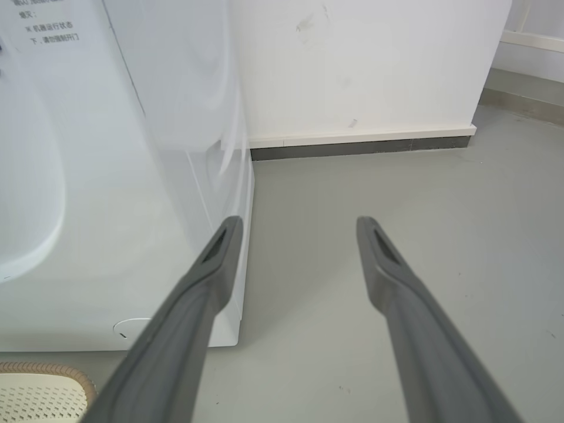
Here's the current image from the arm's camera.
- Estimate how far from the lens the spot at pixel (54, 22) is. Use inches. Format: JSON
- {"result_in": 6.6}
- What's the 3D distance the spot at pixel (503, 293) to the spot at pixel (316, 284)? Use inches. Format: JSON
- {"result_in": 14.0}
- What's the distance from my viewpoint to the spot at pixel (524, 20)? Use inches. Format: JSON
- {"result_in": 42.1}
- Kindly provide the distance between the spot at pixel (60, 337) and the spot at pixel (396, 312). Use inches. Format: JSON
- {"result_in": 21.7}
